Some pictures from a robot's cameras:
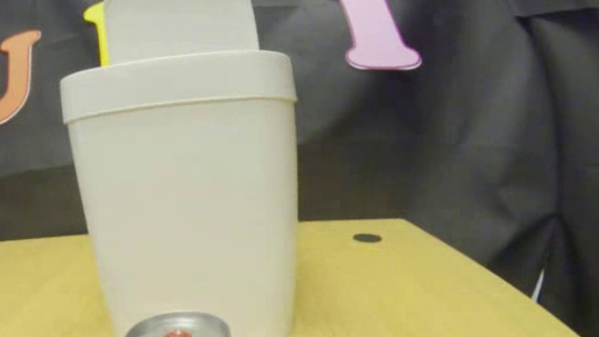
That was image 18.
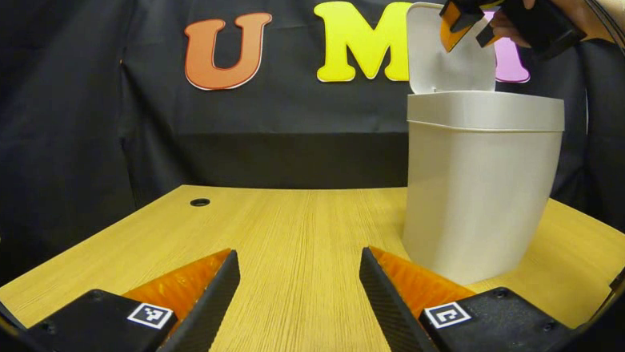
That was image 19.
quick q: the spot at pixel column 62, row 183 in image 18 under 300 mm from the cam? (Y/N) N
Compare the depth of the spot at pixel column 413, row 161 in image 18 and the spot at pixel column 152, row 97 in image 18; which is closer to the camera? the spot at pixel column 152, row 97 in image 18
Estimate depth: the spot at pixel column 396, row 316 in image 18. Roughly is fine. ~382 mm
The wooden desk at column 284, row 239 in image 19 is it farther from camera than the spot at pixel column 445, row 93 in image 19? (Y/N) Y
